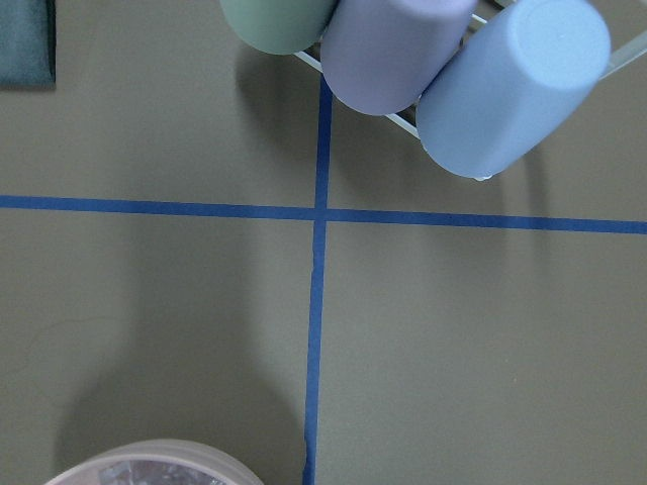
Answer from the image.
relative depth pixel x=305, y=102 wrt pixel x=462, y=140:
10 centimeters
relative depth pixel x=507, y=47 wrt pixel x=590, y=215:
-16 centimeters
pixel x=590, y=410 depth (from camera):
38 centimeters
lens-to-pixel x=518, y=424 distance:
38 centimeters
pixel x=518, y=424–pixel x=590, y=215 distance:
18 centimeters
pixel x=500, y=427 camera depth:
38 centimeters
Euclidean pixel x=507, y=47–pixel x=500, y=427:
29 centimeters
